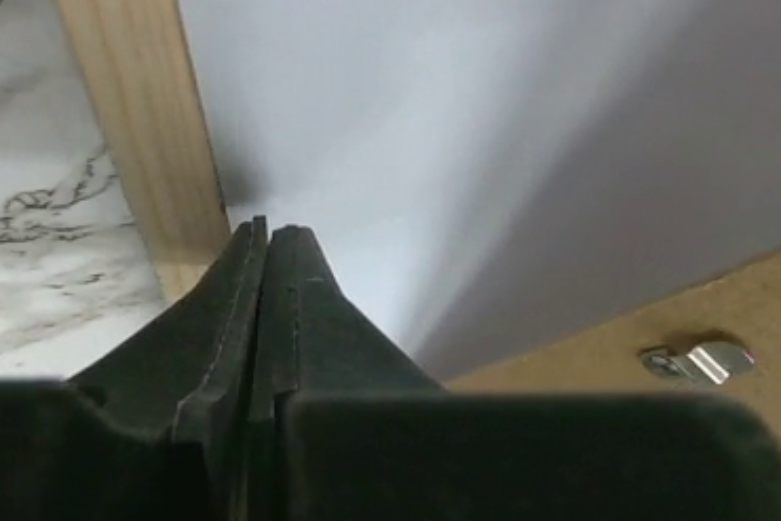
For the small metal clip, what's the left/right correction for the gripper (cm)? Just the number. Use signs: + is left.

-7.3

